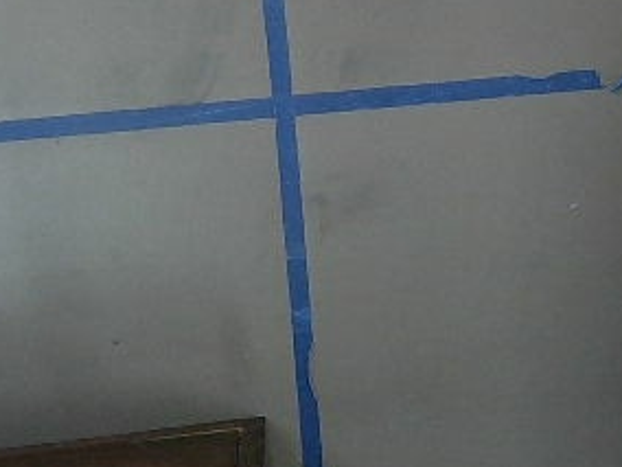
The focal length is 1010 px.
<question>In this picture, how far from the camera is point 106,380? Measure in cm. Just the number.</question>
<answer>52</answer>
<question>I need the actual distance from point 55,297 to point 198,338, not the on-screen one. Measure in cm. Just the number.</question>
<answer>7</answer>
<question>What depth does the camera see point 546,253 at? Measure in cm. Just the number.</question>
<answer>50</answer>
